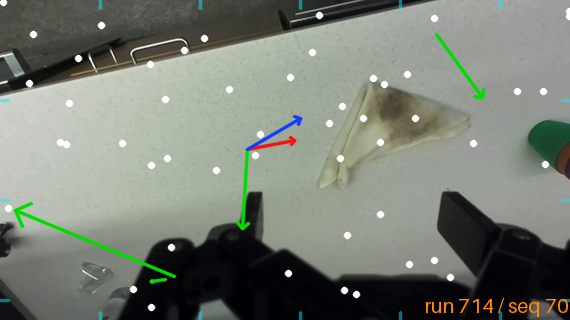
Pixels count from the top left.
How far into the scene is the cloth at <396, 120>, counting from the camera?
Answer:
53.2cm
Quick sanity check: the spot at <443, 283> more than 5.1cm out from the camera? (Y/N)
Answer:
Y
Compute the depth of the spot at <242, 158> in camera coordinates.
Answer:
58.1cm
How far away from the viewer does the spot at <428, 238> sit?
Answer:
69.6cm
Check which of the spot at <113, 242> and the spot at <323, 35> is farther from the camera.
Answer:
the spot at <113, 242>
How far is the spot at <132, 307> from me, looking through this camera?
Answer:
8.4cm
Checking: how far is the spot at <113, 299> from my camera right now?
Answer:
72.5cm
